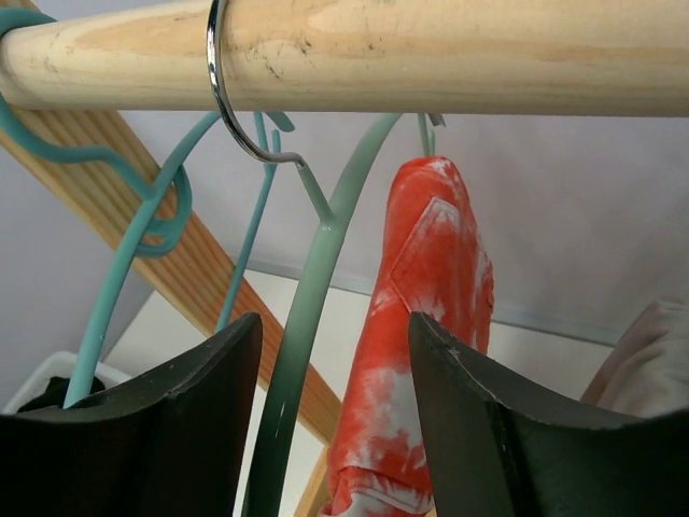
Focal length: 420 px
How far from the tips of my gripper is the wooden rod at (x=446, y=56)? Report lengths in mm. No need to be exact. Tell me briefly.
95 mm from the fingertips.
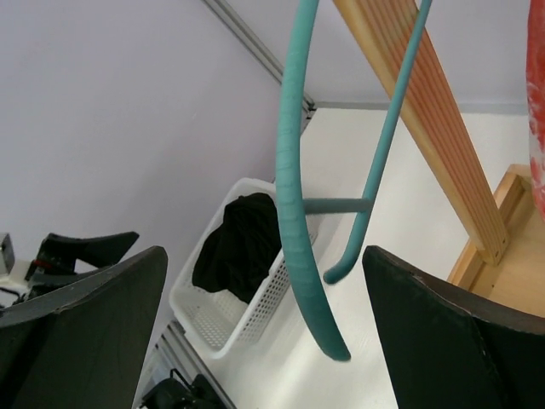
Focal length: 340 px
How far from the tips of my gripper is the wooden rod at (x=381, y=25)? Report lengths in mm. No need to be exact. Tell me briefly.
168 mm from the fingertips.
